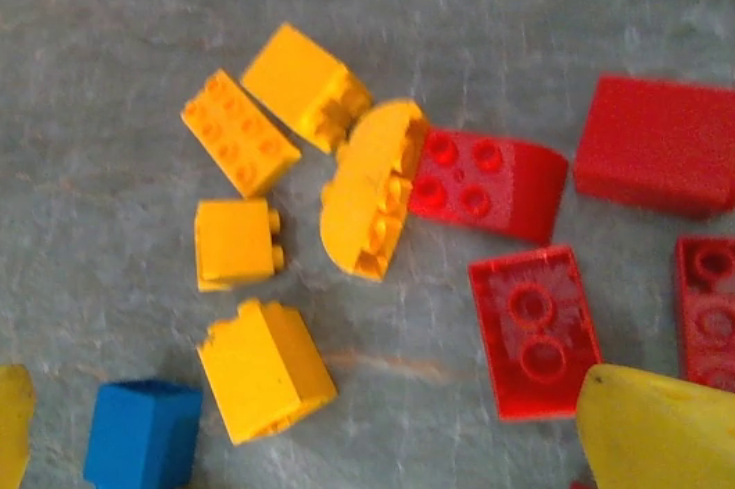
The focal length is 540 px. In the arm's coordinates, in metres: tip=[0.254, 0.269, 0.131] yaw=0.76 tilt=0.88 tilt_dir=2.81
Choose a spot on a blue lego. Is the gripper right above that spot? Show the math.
Blue lego: at (147, 420)
Where the gripper would land: (467, 374)
Offset right in the image ≈ -0.117 m
Offset up in the image ≈ -0.019 m
Image right, in the arm's axes = (cos(yaw), sin(yaw)) = (cos(0.76), sin(0.76)) = (0.725, 0.689)
Image up, in the arm's axes = (-sin(yaw), cos(yaw)) = (-0.689, 0.725)
Move = offset right × image right + offset up × image up = -0.117 × (0.725, 0.689) + (-0.019) × (-0.689, 0.725) = (-0.072, -0.094) m
Goal = tip + move = (0.254, 0.269) + (-0.072, -0.094) = (0.182, 0.175) m
Length of the move = √((-0.072)² + (-0.094)²) = 0.118 m
Lined up (within 0.02 m)? 0.118 ≥ 0.02, so no
